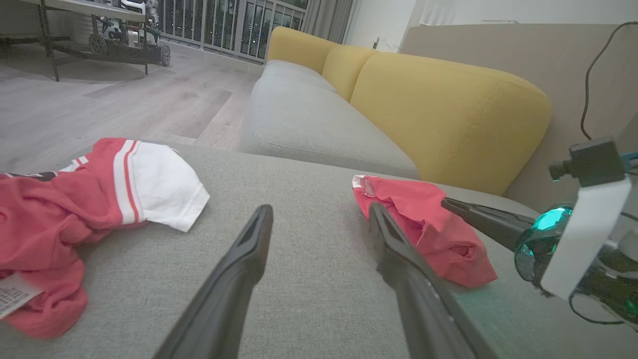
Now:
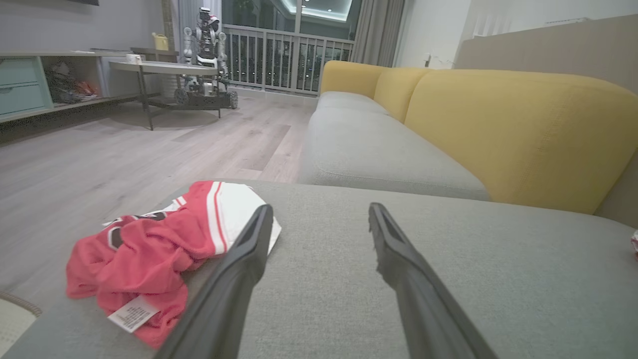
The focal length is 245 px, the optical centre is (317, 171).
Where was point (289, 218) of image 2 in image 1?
[221, 186]
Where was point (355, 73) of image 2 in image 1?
[305, 44]
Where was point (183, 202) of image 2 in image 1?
[84, 162]
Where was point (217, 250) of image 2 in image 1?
[125, 219]
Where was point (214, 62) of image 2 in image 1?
[142, 7]
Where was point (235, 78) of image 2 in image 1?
[168, 30]
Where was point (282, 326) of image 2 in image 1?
hidden
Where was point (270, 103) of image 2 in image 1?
[210, 65]
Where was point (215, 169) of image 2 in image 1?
[138, 133]
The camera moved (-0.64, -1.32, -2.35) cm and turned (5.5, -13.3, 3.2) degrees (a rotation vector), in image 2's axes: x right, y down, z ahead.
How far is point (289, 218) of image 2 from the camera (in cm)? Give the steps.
Match in image 1: (221, 186)
Lens distortion: small
With the camera's turn undone = (221, 186) rotated by (-5.5, 13.3, -3.2) degrees = (283, 212)
Shift in x = 283 - 289 = -6 px, too small to triangulate
Depth by eye ~ 37.8 cm
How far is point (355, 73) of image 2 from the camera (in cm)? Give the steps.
Match in image 1: (305, 44)
Lens distortion: small
With the camera's turn undone = (305, 44) rotated by (-5.5, 13.3, -3.2) degrees = (355, 71)
Shift in y = 71 - 73 = -2 px, too small to triangulate
Depth by eye ~ 260.5 cm
